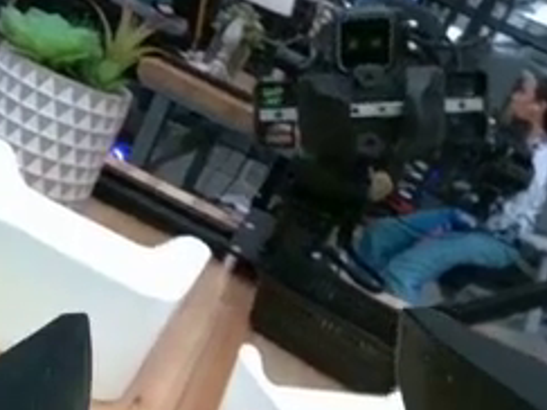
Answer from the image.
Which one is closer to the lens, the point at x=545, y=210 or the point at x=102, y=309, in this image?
the point at x=102, y=309
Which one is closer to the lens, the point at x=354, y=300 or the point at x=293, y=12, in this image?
the point at x=354, y=300
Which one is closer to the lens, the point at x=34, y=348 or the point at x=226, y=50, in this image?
the point at x=34, y=348
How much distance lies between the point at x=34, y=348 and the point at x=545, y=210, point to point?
roughly 3.49 m
